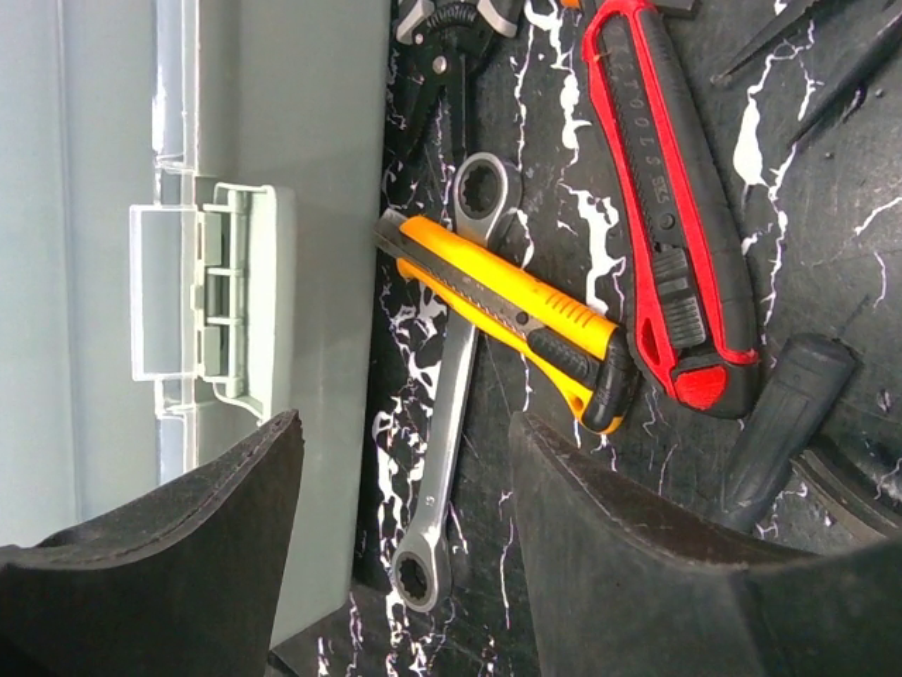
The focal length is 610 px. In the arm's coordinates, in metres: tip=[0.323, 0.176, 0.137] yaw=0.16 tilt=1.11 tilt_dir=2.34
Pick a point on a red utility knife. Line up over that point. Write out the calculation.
Red utility knife: at (694, 334)
Going straight down, the gripper lands at: (615, 382)
Offset right in the picture: about 0.029 m
Offset up in the picture: about 0.018 m
Picture right, in the arm's axes = (cos(yaw), sin(yaw)) = (cos(0.16), sin(0.16)) = (0.987, 0.159)
Picture up, in the arm's axes = (-sin(yaw), cos(yaw)) = (-0.159, 0.987)
Move = offset right * picture right + offset up * picture up = 0.029 * (0.987, 0.159) + 0.018 * (-0.159, 0.987) = (0.026, 0.022) m
Goal = tip + move = (0.323, 0.176) + (0.026, 0.022) = (0.349, 0.198) m
Length of the move = sqrt(0.026^2 + 0.022^2) = 0.034 m
Lined up before moving (within 0.02 m)? 0.034 >= 0.02, so no
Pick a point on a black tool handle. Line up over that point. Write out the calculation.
Black tool handle: at (815, 367)
Going straight down, the gripper lands at: (615, 382)
Offset right in the picture: about 0.061 m
Offset up in the picture: about 0.008 m
Picture right, in the arm's axes = (cos(yaw), sin(yaw)) = (cos(0.16), sin(0.16)) = (0.987, 0.159)
Picture up, in the arm's axes = (-sin(yaw), cos(yaw)) = (-0.159, 0.987)
Move = offset right * picture right + offset up * picture up = 0.061 * (0.987, 0.159) + 0.008 * (-0.159, 0.987) = (0.059, 0.018) m
Goal = tip + move = (0.323, 0.176) + (0.059, 0.018) = (0.382, 0.194) m
Length of the move = sqrt(0.059^2 + 0.018^2) = 0.062 m
Lined up before moving (within 0.02 m)? 0.062 >= 0.02, so no
